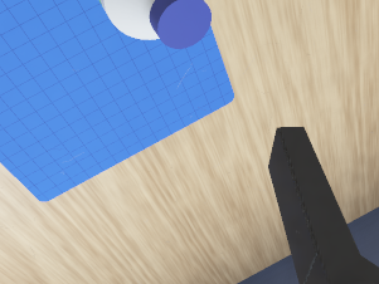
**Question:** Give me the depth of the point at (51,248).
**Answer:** The point at (51,248) sits about 53.3 centimetres away.

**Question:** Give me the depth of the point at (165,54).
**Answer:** The point at (165,54) sits about 41.1 centimetres away.

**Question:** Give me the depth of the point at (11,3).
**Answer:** The point at (11,3) sits about 32.3 centimetres away.

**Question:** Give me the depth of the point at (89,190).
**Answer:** The point at (89,190) sits about 49.4 centimetres away.

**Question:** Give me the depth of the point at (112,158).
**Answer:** The point at (112,158) sits about 47.4 centimetres away.

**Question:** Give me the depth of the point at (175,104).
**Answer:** The point at (175,104) sits about 45.8 centimetres away.

